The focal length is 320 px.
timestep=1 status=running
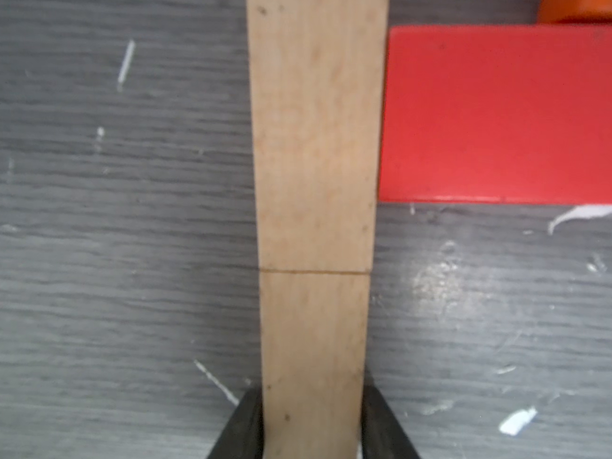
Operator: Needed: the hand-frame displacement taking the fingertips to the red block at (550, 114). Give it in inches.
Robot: right: 1.6, up: 3.2, back: 0.2
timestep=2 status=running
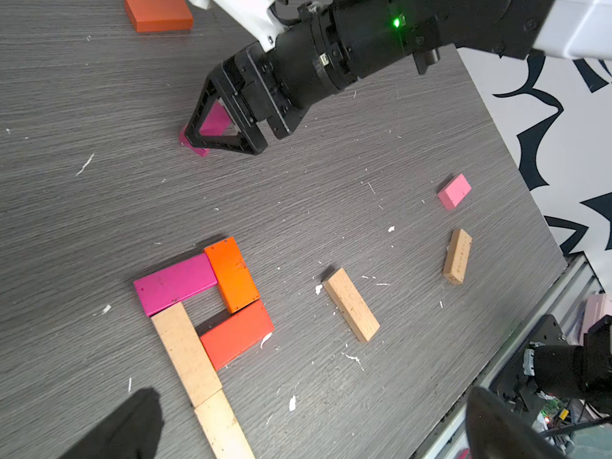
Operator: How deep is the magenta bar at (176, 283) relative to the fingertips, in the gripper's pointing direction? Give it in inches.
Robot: 6.0
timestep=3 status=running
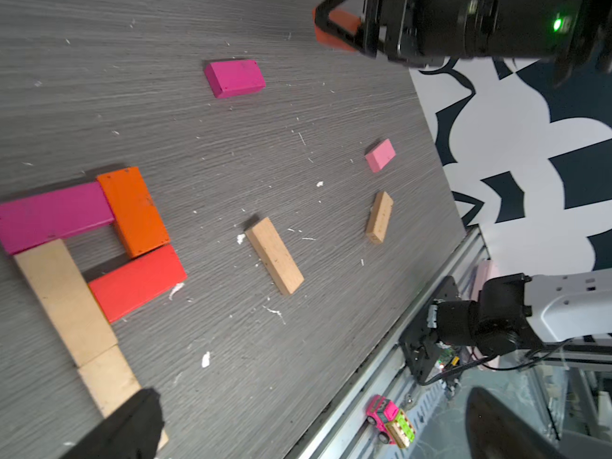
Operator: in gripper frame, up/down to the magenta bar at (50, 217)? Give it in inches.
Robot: up: 0.1
